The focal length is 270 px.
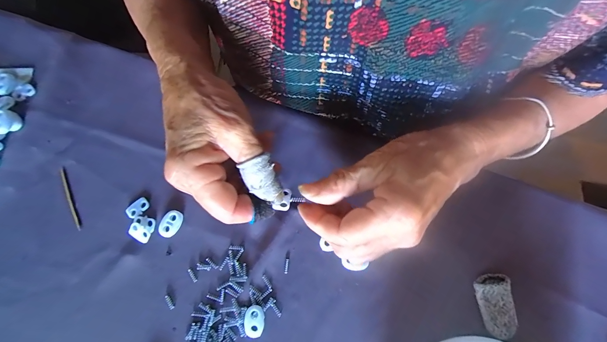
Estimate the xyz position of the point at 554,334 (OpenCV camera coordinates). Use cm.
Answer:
(20.0, 13.0, 21.7)

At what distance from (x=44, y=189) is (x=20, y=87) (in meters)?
0.11

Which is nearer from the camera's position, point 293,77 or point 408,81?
point 408,81

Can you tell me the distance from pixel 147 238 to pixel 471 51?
276mm

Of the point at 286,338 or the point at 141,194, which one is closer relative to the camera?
the point at 286,338

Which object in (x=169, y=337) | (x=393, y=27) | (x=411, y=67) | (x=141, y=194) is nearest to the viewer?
(x=393, y=27)

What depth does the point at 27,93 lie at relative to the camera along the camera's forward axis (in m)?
0.26

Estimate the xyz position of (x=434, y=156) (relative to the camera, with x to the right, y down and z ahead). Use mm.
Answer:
(84, -10, 175)

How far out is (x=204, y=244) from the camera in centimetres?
23.2

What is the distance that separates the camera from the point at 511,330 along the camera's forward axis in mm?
214

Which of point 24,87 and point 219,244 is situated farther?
point 24,87

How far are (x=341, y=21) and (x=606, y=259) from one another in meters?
0.30

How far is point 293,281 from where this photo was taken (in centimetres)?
22.6

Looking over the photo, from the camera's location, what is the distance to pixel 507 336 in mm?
212

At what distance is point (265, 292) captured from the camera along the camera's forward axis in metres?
0.22

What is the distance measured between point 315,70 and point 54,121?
0.24 m

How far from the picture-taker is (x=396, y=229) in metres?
0.16

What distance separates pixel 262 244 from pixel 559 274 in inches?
10.01

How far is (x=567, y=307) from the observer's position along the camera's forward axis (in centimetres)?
22.4

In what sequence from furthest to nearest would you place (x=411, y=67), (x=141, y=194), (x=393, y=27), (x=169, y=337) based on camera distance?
(x=141, y=194) → (x=169, y=337) → (x=411, y=67) → (x=393, y=27)

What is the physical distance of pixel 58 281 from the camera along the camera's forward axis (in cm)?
21.8

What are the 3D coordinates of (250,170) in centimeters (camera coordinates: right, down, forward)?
(-3.5, -0.1, 17.8)

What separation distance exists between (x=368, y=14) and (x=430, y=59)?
0.170ft
